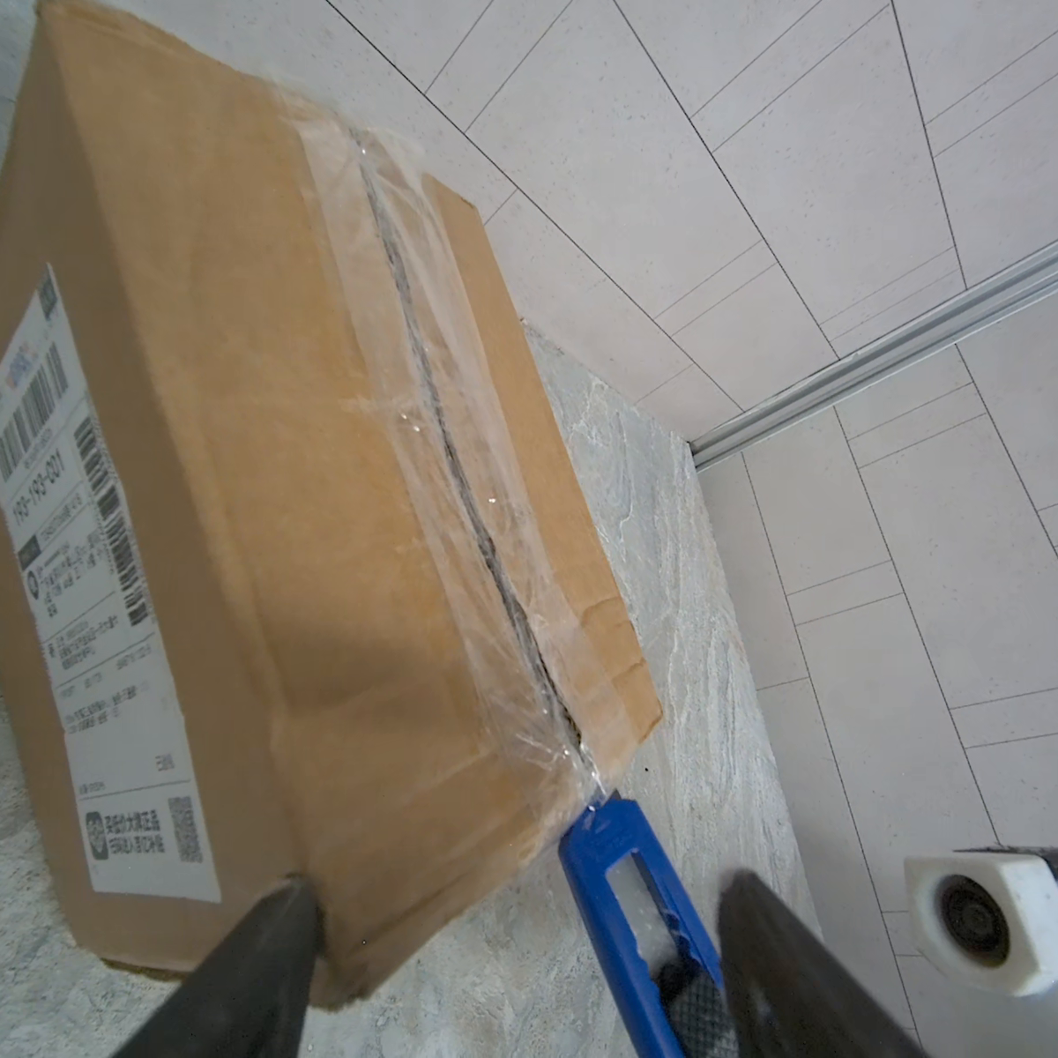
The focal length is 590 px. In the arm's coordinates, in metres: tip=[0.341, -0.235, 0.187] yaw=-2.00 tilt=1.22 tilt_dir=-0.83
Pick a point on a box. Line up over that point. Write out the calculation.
Box: pixel (312, 637)
Going straight down, the gripper lands at: (452, 912)
Offset right in the image ≈ -0.035 m
Offset up in the image ≈ 0.037 m
Image right, in the arm's axes = (cos(yaw), sin(yaw)) = (cos(-2.00), sin(-2.00)) = (-0.416, -0.909)
Image up, in the arm's axes = (-sin(yaw), cos(yaw)) = (0.909, -0.416)
Move = offset right · image right + offset up · image up = -0.035 · (-0.416, -0.909) + 0.037 · (0.909, -0.416) = (0.048, 0.016) m
New position = tip + move = (0.341, -0.235) + (0.048, 0.016) = (0.389, -0.219) m
Length of the move = √(0.048² + 0.016²) = 0.051 m
Lined up before the move (within 0.02 m)? 0.051 ≥ 0.02, so no
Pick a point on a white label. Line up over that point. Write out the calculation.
White label: pixel (48, 457)
Going straight down, the gripper lands at: (452, 912)
Offset right in the image ≈ -0.077 m
Offset up in the image ≈ 0.084 m
Image right, in the arm's axes = (cos(yaw), sin(yaw)) = (cos(-2.00), sin(-2.00)) = (-0.416, -0.909)
Image up, in the arm's axes = (-sin(yaw), cos(yaw)) = (0.909, -0.416)
Move = offset right · image right + offset up · image up = -0.077 · (-0.416, -0.909) + 0.084 · (0.909, -0.416) = (0.108, 0.035) m
New position = tip + move = (0.341, -0.235) + (0.108, 0.035) = (0.449, -0.200) m
Length of the move = √(0.108² + 0.035²) = 0.114 m
Lined up before the move (within 0.02 m)? 0.114 ≥ 0.02, so no
